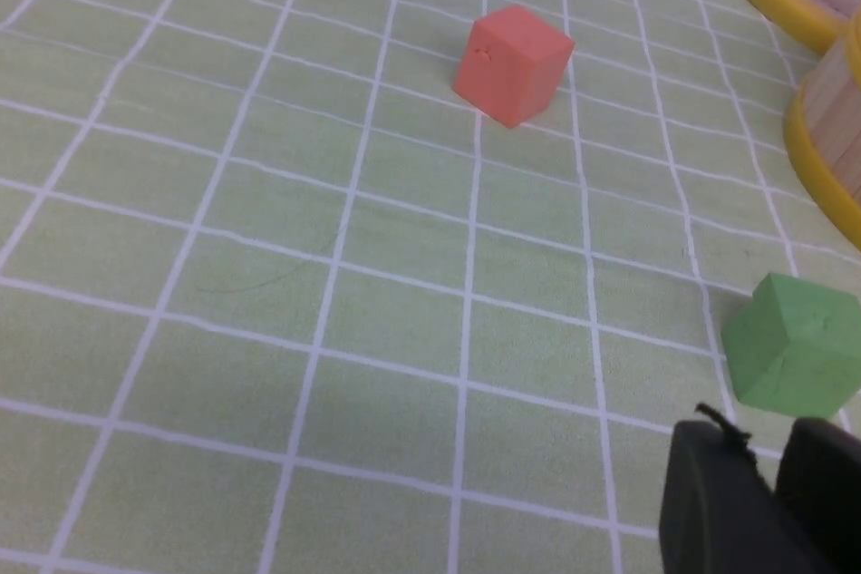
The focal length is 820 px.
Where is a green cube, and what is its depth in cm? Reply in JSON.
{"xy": [801, 353], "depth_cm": 27.4}
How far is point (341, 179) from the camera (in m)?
0.315
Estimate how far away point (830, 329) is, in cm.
27.8
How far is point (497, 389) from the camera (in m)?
0.265
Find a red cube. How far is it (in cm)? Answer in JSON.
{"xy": [516, 58], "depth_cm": 35.2}
